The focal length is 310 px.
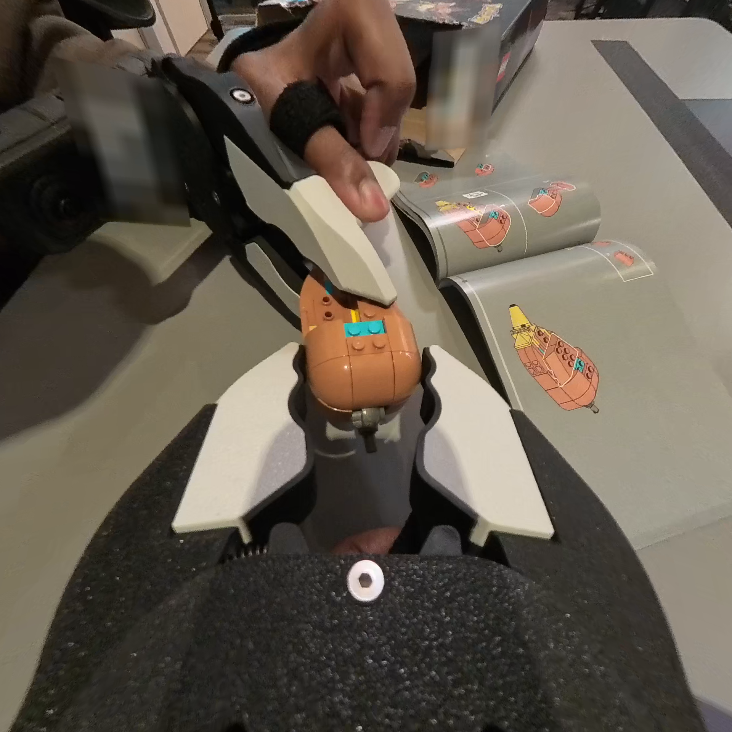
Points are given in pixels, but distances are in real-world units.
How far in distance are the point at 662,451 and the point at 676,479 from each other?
1.4 centimetres

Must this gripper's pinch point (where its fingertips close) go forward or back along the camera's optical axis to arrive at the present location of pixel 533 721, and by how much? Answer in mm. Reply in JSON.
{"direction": "back", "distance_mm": 107}

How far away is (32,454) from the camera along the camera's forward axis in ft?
0.583

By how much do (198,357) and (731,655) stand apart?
0.996ft

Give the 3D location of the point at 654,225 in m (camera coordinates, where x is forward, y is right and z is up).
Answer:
(0.254, 0.238, 0.117)

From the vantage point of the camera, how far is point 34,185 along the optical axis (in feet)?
0.402

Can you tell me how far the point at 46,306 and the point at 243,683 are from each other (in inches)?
12.15

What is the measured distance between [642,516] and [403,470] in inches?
4.66

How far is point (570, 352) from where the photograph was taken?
0.183m

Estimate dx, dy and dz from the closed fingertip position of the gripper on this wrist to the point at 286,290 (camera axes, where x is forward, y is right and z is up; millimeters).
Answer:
(27, -44, 34)

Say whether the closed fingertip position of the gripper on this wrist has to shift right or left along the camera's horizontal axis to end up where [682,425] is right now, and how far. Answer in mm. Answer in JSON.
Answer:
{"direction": "right", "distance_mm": 176}

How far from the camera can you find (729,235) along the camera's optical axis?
9.66 inches

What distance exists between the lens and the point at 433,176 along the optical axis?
290 millimetres

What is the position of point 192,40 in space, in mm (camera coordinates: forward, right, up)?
(2684, -1514, 2844)

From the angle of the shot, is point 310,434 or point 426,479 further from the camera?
point 310,434

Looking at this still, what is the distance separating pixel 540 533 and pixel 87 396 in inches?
9.86

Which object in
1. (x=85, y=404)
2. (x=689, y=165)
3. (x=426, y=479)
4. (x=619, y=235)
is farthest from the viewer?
(x=689, y=165)

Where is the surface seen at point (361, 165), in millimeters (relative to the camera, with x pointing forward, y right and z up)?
(122, -2, 80)

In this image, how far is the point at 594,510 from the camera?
0.066 meters

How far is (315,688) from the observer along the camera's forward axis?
4.0 cm

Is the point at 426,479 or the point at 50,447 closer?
the point at 426,479

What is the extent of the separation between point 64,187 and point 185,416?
0.401ft

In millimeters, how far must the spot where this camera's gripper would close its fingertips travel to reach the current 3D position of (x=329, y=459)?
69

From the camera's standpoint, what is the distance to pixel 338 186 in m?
0.123

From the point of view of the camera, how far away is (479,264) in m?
0.222

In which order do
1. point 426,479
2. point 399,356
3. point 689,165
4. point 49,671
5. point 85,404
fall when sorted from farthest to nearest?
1. point 689,165
2. point 85,404
3. point 399,356
4. point 426,479
5. point 49,671

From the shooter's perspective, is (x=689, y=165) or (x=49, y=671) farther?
(x=689, y=165)
